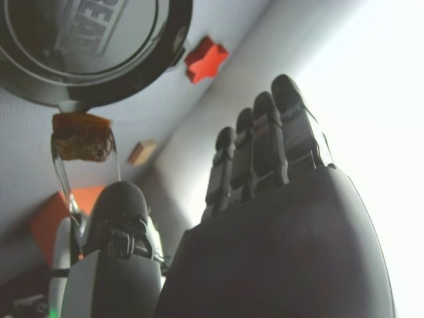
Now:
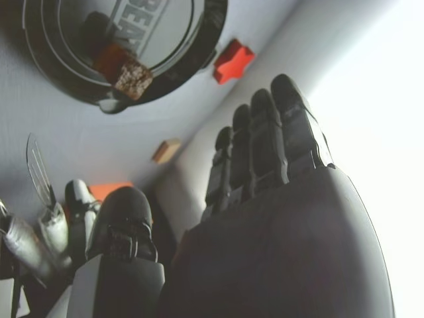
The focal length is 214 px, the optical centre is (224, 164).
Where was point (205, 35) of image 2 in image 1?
[173, 32]
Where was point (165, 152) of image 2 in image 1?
[140, 153]
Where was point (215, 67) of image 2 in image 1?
[187, 65]
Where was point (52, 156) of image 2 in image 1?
[12, 161]
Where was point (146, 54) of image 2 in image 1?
[109, 51]
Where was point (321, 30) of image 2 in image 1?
[294, 28]
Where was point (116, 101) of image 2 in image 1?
[76, 102]
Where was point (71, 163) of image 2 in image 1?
[36, 168]
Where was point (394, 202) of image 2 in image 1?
[368, 197]
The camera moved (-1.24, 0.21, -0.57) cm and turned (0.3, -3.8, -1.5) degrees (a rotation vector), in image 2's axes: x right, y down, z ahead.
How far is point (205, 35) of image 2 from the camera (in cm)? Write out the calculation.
Same point in image 1: (173, 32)
Lens distortion: small
Corrected for the turn = (173, 32) rotated by (-0.3, 3.8, 1.5) degrees = (191, 34)
Shift in x = 191 − 205 = -14 px
Pixels from centre = 191 − 224 = -33 px
Depth = (focal length × move right − pixels from centre × move ahead) ÷ shift = (214 × (-1.24) − (-33) × (-0.57)) ÷ (-14) = (-265.36 − 18.81) ÷ (-14) = -284.17 ÷ (-14) = 20.3 cm
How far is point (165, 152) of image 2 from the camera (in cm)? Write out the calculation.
Same point in image 1: (140, 153)
Lens distortion: small
Corrected for the turn = (140, 153) rotated by (-0.3, 3.8, 1.5) degrees = (156, 152)
Shift in x = 156 − 165 = -9 px, too small to triangulate
Depth ≈ 37.6 cm
